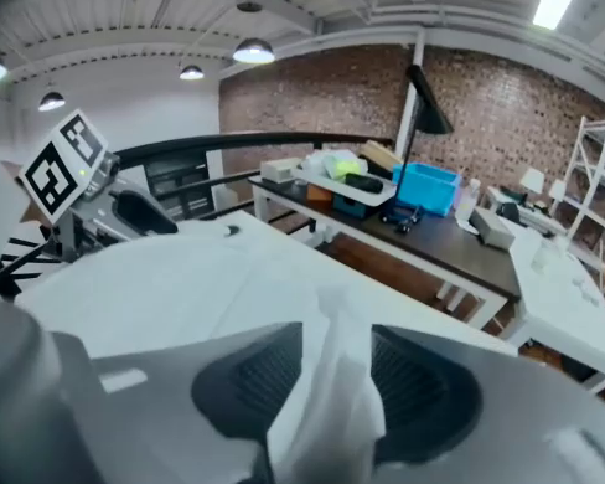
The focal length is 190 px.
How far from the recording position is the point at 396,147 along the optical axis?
6.922ft

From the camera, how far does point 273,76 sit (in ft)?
10.431

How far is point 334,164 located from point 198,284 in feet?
1.791

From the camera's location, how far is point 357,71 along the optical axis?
208.3 centimetres

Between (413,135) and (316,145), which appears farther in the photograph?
(316,145)

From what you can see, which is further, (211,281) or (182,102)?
(182,102)

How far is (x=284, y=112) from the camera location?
3.365 meters

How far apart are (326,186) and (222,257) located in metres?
0.399

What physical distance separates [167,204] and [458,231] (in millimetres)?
6555

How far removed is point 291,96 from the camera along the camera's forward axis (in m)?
3.077

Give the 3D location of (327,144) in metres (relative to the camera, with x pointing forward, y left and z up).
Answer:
(2.953, -0.401, 1.674)

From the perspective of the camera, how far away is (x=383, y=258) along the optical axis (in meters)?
1.627

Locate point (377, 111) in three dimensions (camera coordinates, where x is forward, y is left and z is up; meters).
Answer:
(2.173, -1.015, 1.880)

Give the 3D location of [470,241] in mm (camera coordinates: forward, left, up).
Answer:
(499, -587, -3)

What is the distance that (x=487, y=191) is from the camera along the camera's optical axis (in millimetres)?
1360

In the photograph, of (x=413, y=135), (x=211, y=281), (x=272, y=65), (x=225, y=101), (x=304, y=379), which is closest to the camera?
(x=304, y=379)

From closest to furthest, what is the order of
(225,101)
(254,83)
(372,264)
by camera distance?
(372,264) → (254,83) → (225,101)

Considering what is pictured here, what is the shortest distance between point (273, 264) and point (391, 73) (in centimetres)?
297.1

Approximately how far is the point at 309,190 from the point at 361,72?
2767 millimetres

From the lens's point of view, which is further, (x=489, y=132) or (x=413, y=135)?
(x=489, y=132)

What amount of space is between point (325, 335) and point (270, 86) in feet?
15.418

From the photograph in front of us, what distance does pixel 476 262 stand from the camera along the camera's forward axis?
1.347 ft

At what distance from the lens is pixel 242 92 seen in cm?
403.6
